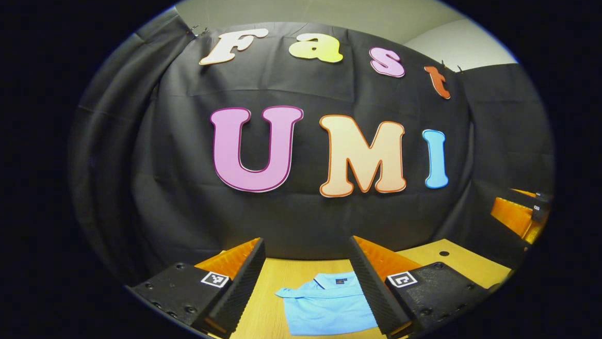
[request] Is the spot at x=407, y=156 nearer than 73 cm to the camera or not? Answer yes or no.
[reply] yes
[request] Is the camera closer to the spot at x=189, y=221 than to the spot at x=230, y=263? Answer yes or no.
[reply] no
[request] The spot at x=231, y=132 is how far from the camera? Answer in a sentence.
[reply] The spot at x=231, y=132 is at a depth of 47.9 cm.
[request] How far off is the spot at x=388, y=73 from whoever took this picture? Answer in a sentence.
[reply] The camera is separated from the spot at x=388, y=73 by 54.8 cm.
[request] From where this photo was taken, how far away is the spot at x=400, y=237? Answer in a sentence.
[reply] The camera sees the spot at x=400, y=237 at a depth of 52.1 cm.
[request] How far from the camera would you say the spot at x=445, y=184 is? Answer in a sentence.
[reply] The depth of the spot at x=445, y=184 is 49.7 cm.
